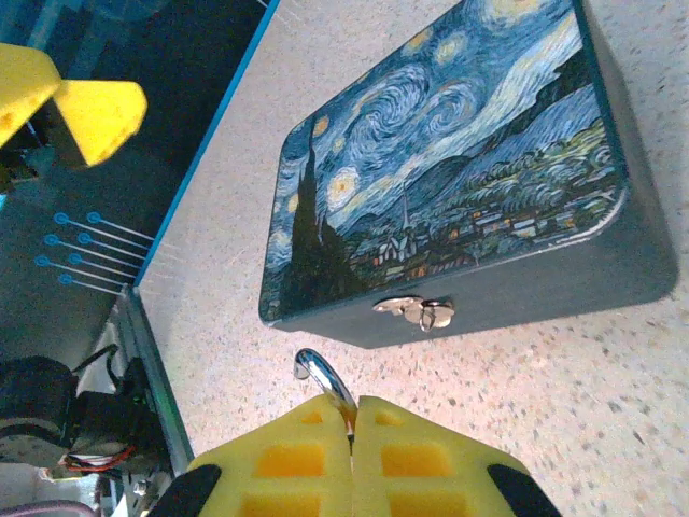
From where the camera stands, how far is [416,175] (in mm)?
169

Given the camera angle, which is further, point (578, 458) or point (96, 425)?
point (96, 425)

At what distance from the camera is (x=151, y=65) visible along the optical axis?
0.63m

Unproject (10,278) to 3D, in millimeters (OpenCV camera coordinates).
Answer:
(-504, 23, 626)

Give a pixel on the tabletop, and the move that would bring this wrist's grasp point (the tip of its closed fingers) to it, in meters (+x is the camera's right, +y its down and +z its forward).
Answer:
(561, 376), offset (0.089, 0.013, 0.082)

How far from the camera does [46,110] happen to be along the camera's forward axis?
0.27 metres

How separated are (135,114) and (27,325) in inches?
22.05

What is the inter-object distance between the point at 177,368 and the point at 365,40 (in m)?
0.39

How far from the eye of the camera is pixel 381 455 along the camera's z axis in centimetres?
6.8

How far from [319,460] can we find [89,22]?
0.72m

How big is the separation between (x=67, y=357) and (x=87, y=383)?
0.06m

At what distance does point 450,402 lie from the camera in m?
0.21

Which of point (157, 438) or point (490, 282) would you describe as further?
point (157, 438)

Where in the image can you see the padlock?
[322, 376]

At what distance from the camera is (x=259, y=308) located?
0.730 ft

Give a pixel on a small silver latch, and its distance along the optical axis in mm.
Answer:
[418, 312], 176 mm

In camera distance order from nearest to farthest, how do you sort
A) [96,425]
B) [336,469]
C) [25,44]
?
[336,469], [96,425], [25,44]

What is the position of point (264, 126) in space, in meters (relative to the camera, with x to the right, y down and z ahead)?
(-0.097, -0.162, 0.501)

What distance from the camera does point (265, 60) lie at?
0.58 m

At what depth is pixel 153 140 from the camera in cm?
66.8

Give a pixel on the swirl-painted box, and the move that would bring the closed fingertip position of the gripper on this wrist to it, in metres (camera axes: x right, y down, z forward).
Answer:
(453, 163), offset (0.039, -0.072, 0.064)
